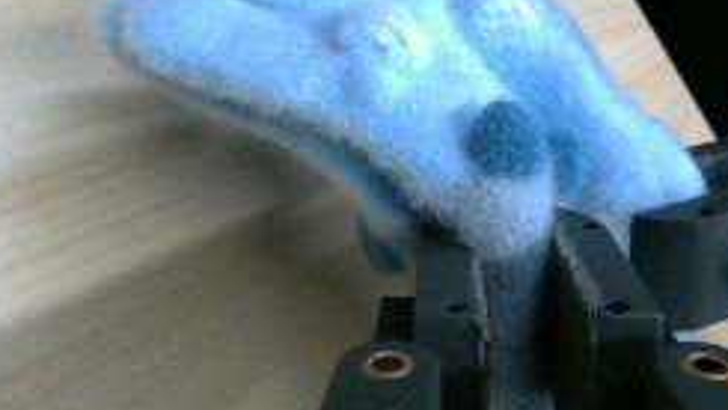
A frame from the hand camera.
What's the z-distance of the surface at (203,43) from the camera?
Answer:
3.4 inches
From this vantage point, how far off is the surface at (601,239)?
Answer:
3.4 inches
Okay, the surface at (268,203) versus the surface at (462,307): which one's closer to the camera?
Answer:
the surface at (462,307)
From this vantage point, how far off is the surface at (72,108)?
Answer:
5.1 inches
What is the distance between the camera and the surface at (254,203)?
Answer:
5.8 inches
